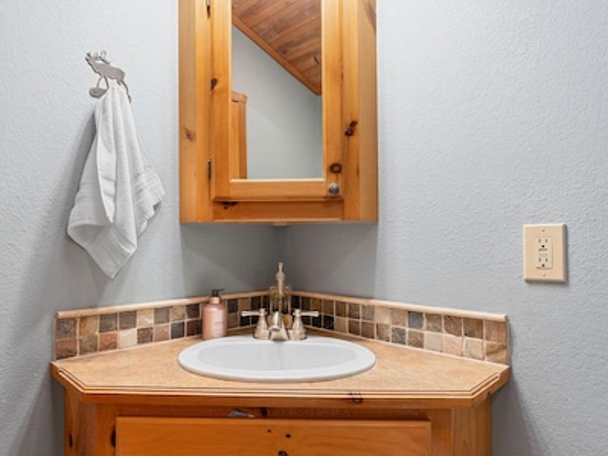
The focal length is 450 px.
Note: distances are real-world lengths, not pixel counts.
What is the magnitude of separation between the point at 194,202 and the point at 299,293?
18.1 inches

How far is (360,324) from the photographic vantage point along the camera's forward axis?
1291 millimetres

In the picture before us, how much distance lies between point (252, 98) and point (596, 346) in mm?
969

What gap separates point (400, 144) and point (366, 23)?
340mm

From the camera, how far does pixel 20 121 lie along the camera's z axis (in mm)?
990

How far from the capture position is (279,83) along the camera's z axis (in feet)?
4.02

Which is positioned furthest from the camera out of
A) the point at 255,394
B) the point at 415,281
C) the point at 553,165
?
the point at 415,281

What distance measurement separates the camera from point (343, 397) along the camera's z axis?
829mm

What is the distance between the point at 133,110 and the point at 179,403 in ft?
2.52

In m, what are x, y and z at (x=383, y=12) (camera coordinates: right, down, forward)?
(0.21, -0.59, 1.26)

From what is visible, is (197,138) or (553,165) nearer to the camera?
(553,165)

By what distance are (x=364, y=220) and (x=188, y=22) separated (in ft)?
2.42

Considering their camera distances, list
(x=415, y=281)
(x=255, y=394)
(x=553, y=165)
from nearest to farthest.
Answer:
(x=255, y=394) → (x=553, y=165) → (x=415, y=281)

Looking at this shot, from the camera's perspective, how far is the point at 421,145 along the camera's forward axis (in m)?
1.19

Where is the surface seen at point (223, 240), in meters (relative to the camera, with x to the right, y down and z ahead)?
(-0.25, 0.04, 1.37)

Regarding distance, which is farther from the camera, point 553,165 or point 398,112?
point 398,112

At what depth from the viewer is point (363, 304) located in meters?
1.28

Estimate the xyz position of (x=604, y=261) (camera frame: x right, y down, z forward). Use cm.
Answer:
(58, 7, 92)

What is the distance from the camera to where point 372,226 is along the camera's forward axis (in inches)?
50.2

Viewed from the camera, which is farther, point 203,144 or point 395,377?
point 203,144

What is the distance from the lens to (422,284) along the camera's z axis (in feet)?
3.87

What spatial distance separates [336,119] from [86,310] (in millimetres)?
804

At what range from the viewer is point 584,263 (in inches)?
37.4
